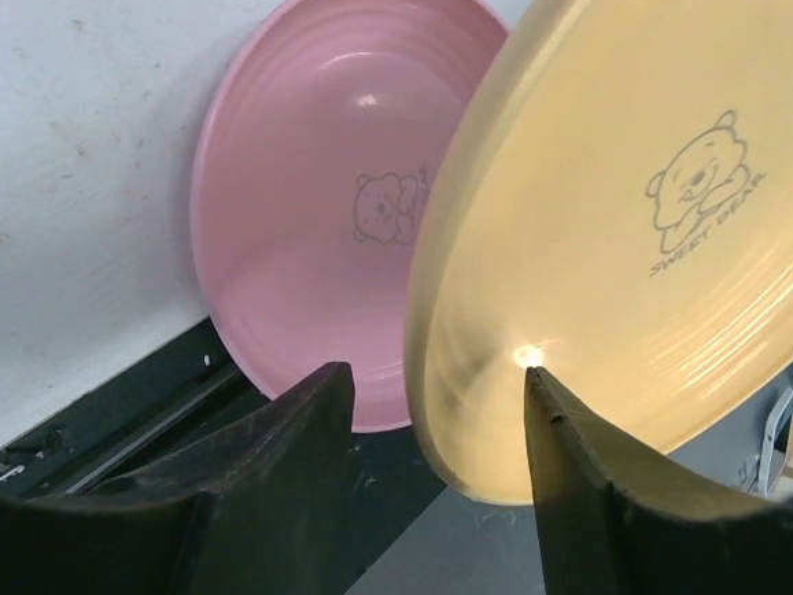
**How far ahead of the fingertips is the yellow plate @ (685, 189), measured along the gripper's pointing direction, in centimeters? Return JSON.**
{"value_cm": 4.4}

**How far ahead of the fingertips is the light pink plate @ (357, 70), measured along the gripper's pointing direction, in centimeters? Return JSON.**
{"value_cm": 14.9}

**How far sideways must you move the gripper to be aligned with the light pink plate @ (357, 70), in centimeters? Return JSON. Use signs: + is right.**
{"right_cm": -3.8}

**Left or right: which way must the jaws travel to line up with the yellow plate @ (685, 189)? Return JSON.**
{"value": "right"}

